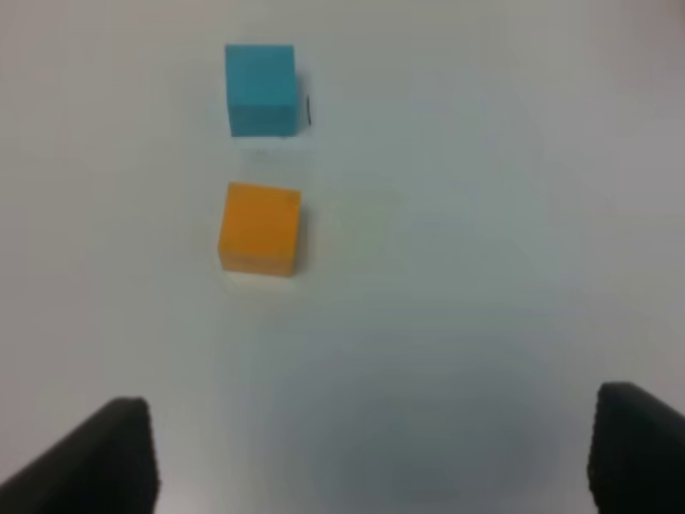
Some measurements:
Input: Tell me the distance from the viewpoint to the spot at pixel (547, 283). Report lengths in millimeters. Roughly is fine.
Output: 396
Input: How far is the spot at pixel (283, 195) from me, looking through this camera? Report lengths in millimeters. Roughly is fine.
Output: 356
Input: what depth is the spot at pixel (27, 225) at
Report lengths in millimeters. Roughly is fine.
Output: 376
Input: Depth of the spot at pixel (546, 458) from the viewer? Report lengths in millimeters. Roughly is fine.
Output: 364
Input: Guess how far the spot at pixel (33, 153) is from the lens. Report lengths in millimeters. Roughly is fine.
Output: 391
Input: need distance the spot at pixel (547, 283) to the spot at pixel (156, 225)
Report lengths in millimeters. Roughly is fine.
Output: 239
